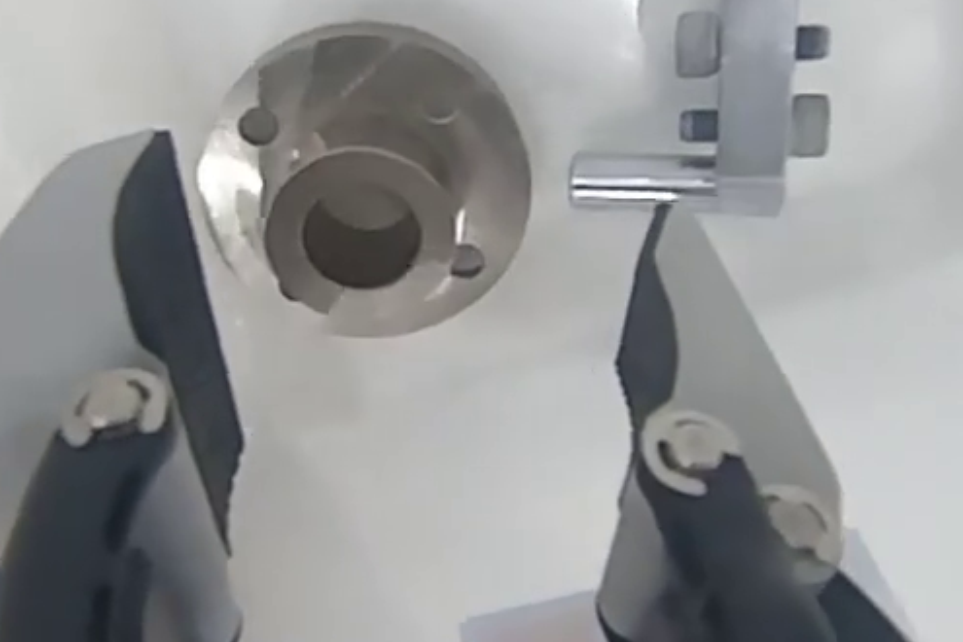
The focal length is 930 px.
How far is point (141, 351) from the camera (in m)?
0.099
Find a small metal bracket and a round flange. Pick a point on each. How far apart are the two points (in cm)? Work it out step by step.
Small metal bracket: pixel (751, 43), depth ≈ 14.4 cm
Round flange: pixel (362, 178), depth ≈ 14.9 cm
Difference across the image ≈ 6.4 cm
Depth difference = 14.9 − 14.4 = 0.5 cm
Distance = √(difference across the image² + depth difference²) = √(6.4² + 0.5²) = 6.4 cm
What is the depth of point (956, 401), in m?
0.182
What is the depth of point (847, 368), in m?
0.179
